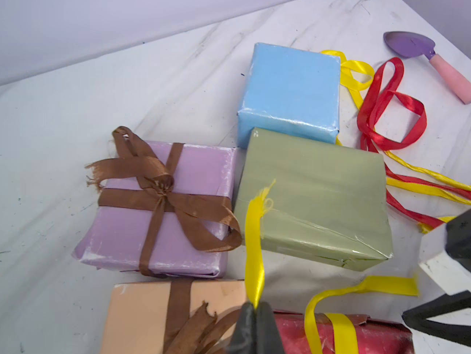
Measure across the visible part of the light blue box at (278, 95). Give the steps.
Actual size ≈ 12.9 cm
Edges: (243, 95), (338, 97)
Size in the image = √((338 - 243)² + (97 - 95)²) = 95 px
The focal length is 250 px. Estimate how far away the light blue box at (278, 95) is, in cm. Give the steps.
Distance from the camera = focal length × actual size / size in the image = 250 × 12.9 / 95 = 33.9 cm
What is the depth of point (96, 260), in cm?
23.1
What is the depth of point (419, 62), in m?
0.490
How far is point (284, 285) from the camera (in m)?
0.301
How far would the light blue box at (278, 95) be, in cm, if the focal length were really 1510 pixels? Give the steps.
Distance from the camera = focal length × actual size / size in the image = 1510 × 12.9 / 95 = 205.0 cm
